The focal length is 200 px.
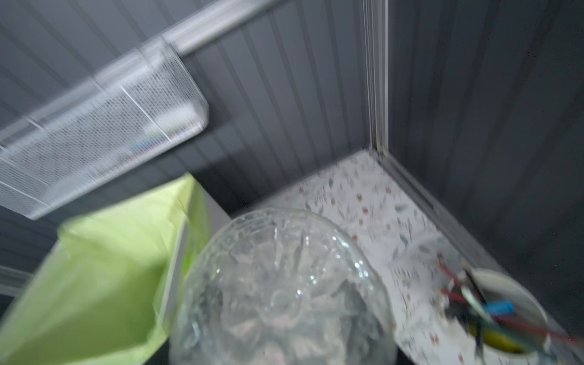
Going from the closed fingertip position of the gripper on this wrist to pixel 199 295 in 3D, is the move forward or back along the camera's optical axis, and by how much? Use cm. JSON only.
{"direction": "back", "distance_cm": 2.6}

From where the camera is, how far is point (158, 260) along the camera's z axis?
1.546 ft

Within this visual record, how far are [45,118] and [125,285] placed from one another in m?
0.34

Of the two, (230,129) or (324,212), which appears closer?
(230,129)

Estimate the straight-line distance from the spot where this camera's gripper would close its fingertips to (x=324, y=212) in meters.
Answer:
0.49

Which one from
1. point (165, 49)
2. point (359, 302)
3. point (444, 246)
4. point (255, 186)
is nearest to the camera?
point (359, 302)

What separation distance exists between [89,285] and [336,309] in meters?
0.51

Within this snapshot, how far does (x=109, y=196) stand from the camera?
1.817 ft

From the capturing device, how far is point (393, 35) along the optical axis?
1.360 feet

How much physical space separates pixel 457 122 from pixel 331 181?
12.75 inches

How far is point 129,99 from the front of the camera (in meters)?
0.37

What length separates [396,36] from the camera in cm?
40.9

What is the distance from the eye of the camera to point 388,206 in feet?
1.68

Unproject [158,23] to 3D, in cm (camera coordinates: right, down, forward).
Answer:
(-21.4, -25.1, 35.6)

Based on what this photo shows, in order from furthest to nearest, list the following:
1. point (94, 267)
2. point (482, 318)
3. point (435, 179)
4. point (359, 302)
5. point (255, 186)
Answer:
1. point (255, 186)
2. point (435, 179)
3. point (94, 267)
4. point (482, 318)
5. point (359, 302)

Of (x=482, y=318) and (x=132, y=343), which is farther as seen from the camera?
(x=132, y=343)

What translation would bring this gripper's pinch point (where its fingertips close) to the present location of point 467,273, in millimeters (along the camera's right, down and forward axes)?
(262, 75, 193)

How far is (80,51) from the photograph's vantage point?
35.3cm

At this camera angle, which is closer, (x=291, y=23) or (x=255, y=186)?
(x=291, y=23)

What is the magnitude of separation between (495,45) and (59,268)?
2.327 ft

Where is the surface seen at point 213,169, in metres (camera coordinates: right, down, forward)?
(-0.195, -0.023, 0.583)

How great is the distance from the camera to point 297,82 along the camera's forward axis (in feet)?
1.60

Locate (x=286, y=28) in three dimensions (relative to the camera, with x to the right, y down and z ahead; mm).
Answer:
(11, -281, 411)

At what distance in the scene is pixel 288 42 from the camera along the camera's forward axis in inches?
16.85

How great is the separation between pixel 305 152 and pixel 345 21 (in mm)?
314

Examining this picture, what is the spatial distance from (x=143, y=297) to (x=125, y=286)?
4.9 cm

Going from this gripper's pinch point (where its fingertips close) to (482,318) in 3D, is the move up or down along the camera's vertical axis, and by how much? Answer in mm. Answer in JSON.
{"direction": "down", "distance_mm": 133}
